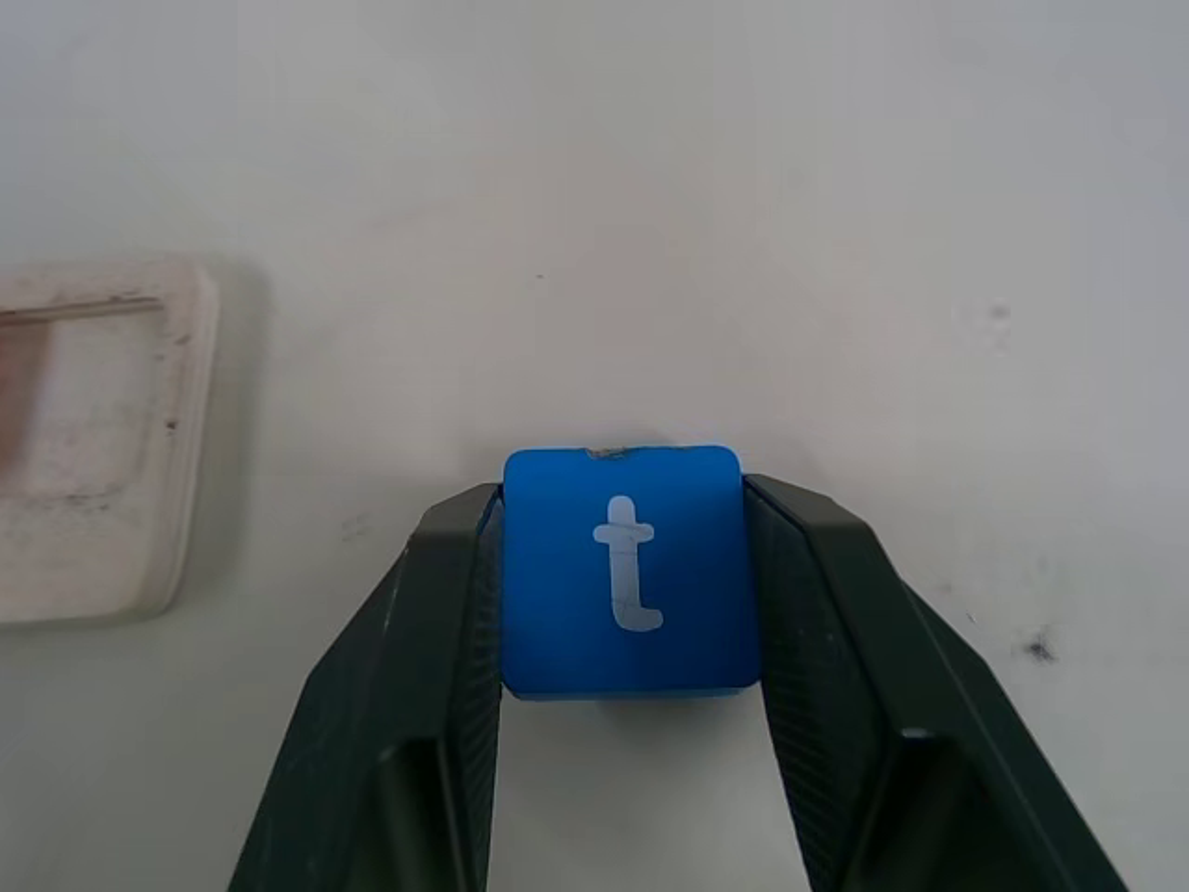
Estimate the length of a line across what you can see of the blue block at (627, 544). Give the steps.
Physical size ≈ 3.2 cm
Edges: (626, 450), (631, 695)
Apparent size = √((631 − 626)² + (695 − 450)²) = 245 px
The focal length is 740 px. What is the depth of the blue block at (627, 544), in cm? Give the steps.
Depth = focal length × physical size / apparent size = 740 × 3.2 / 245 = 9.7 cm
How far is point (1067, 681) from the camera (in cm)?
10.5
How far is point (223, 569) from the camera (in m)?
0.116
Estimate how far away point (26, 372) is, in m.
0.123
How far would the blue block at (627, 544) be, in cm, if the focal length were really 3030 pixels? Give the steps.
Depth = focal length × physical size / apparent size = 3030 × 3.2 / 245 = 39.6 cm
